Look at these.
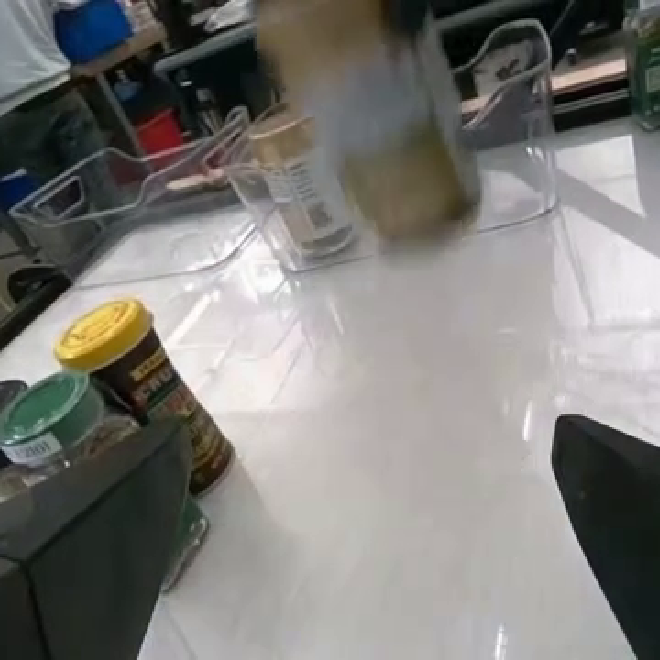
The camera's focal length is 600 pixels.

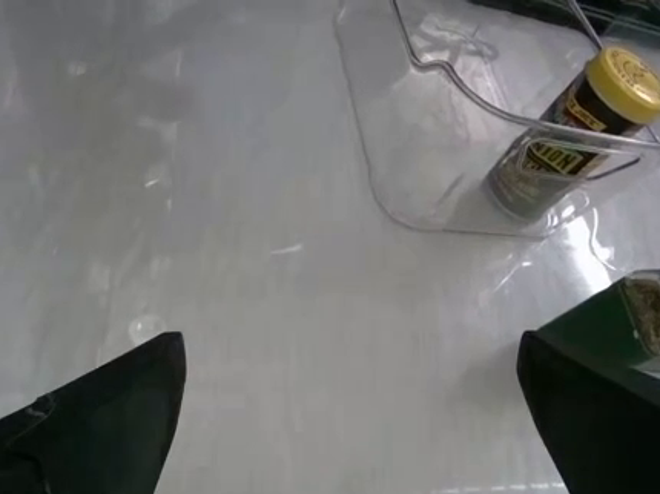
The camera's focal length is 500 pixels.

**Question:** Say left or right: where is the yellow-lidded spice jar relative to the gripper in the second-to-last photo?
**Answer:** left

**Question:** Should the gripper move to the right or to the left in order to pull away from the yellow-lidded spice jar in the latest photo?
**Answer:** left

